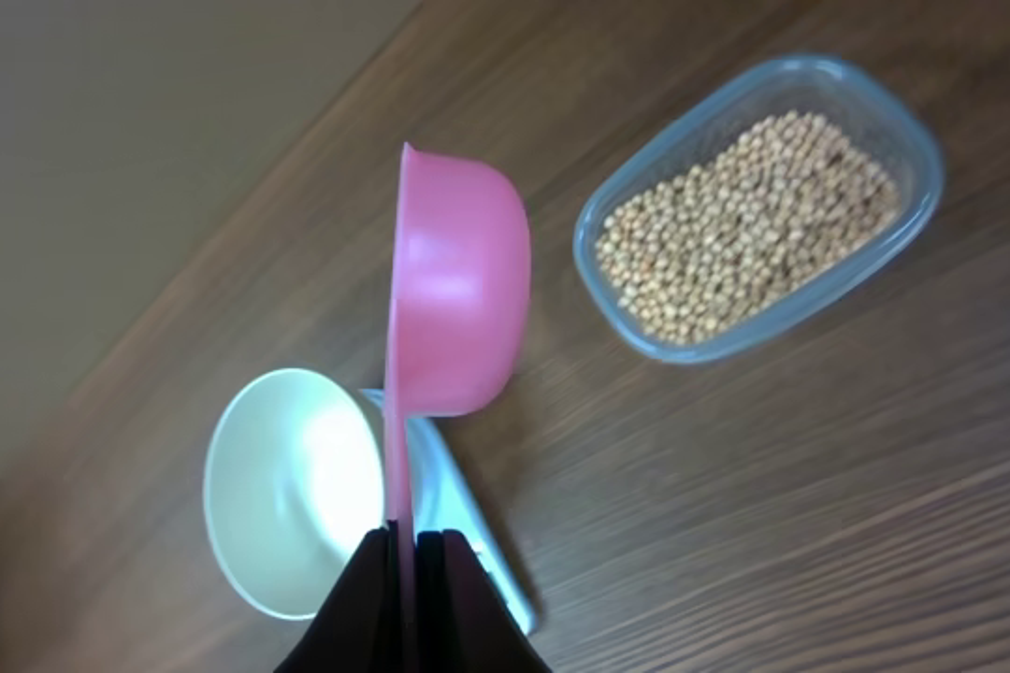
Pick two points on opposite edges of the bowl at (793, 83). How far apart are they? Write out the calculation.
Actual size ≈ 12.3 cm
Opposite edges: (685, 114), (826, 305)
Size in the image = sqrt((826 - 685)^2 + (305 - 114)^2) = 237 px
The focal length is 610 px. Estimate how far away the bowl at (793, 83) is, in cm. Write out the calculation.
Distance = focal length * actual size / size in the image = 610 * 12.3 / 237 = 31.7 cm
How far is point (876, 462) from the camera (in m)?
0.316
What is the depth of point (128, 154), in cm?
53.8
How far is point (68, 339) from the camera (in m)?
0.707
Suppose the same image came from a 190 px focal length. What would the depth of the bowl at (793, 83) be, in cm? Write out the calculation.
Distance = focal length * actual size / size in the image = 190 * 12.3 / 237 = 9.9 cm
